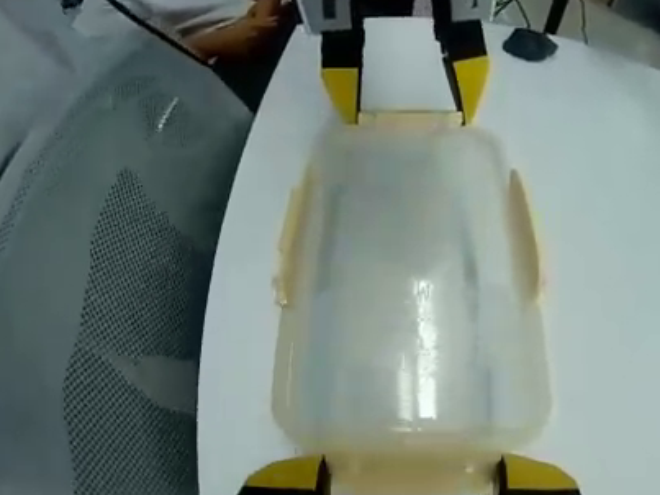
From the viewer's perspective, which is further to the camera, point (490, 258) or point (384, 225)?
point (384, 225)

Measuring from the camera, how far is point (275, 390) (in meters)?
0.209

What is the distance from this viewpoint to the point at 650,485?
11.7 cm

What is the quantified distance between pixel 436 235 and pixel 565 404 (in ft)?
0.475

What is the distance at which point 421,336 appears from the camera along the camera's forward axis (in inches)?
7.11

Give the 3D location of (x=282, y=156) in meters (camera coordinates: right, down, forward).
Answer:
(-0.047, -0.086, 0.320)

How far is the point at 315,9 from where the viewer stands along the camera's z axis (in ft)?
0.490

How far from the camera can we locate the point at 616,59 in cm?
38.6

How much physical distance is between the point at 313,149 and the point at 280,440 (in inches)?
9.53

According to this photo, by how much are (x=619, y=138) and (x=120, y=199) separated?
50.4 cm

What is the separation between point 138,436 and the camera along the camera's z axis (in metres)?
0.190

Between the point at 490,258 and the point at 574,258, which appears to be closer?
the point at 490,258

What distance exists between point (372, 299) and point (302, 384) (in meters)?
0.065

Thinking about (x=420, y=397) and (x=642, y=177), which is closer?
(x=420, y=397)

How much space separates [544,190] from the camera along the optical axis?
10.14 inches

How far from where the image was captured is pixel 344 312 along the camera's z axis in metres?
0.197

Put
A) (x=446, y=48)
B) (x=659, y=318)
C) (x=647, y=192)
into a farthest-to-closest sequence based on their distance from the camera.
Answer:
(x=647, y=192) > (x=659, y=318) > (x=446, y=48)

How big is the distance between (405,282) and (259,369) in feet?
0.375

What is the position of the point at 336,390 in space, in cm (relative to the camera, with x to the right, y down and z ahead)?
(0.1, 7.8, 17.9)

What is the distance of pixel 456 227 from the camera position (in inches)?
8.22

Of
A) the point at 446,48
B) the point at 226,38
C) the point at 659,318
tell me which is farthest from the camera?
the point at 226,38

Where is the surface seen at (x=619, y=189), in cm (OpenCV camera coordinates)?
(27.7, -6.8, 24.8)

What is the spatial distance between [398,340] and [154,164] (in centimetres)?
24.3
